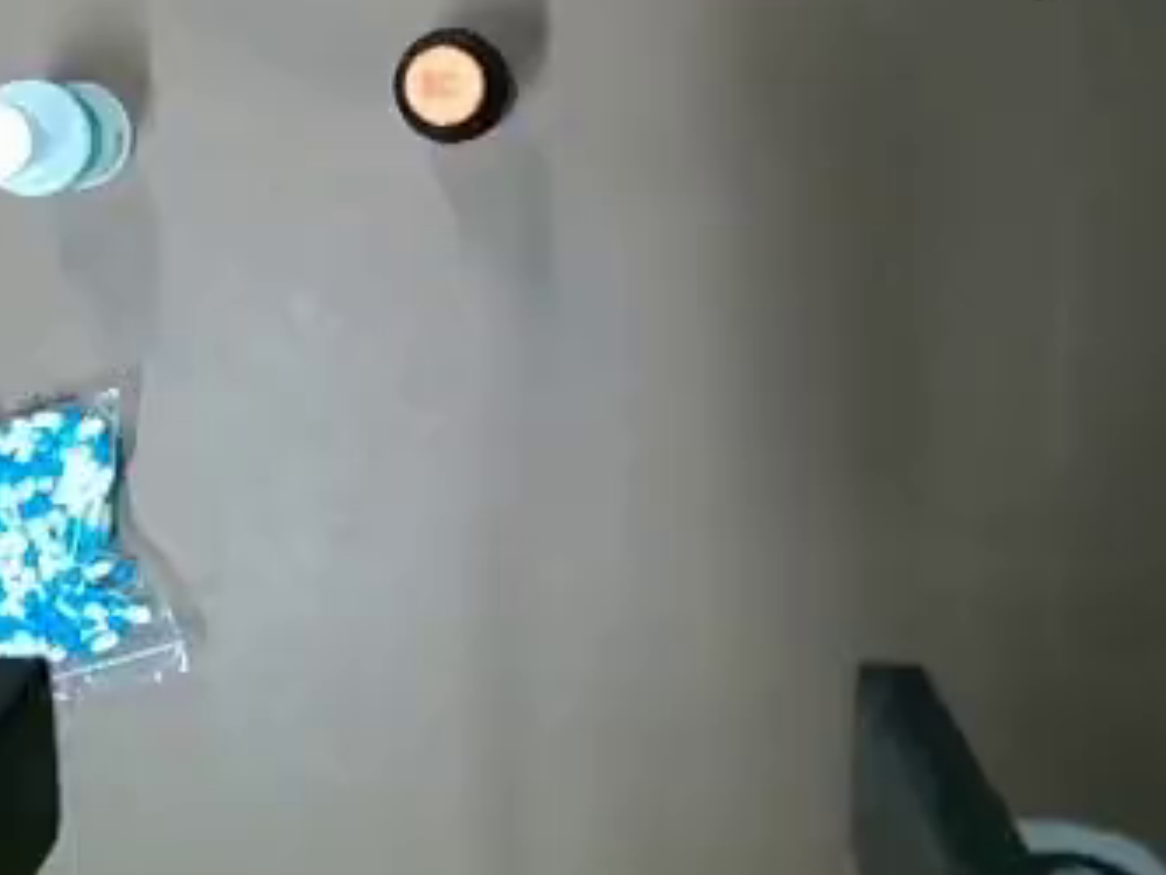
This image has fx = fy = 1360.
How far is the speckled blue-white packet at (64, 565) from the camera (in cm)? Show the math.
Real size ≈ 13.1 cm
Opposite edges: (23, 412), (97, 682)
Size in pixels = √((97 − 23)² + (682 − 412)²) = 280 px
Depth = focal length × real size / size in pixels = 1360 × 13.1 / 280 = 63.6 cm
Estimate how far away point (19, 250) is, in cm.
61.2
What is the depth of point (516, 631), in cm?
62.3
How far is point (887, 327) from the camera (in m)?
0.605
